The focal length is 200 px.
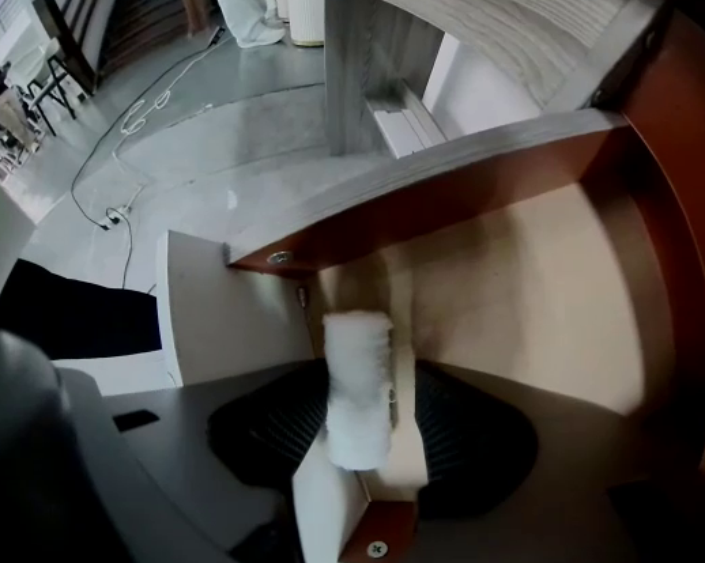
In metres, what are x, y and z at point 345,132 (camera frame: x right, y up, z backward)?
(-0.036, 0.531, -0.626)

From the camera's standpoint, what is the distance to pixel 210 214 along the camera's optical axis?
670 mm

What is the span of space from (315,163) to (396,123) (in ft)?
1.181

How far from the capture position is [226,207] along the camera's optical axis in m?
0.675

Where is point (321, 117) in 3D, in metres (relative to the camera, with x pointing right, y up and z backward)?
(-0.121, 0.579, -0.600)

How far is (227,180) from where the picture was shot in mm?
693

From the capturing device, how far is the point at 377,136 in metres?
0.652

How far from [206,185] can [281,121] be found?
0.394 meters

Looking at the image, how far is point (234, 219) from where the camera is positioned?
668 mm

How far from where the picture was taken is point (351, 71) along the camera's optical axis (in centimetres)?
41.4

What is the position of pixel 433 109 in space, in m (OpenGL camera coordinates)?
(0.252, 0.551, -0.495)

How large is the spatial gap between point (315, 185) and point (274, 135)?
253 mm

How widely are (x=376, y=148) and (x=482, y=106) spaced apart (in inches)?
17.57

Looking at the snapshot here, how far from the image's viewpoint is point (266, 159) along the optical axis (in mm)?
713

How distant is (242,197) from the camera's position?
683mm

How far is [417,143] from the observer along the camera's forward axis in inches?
18.30
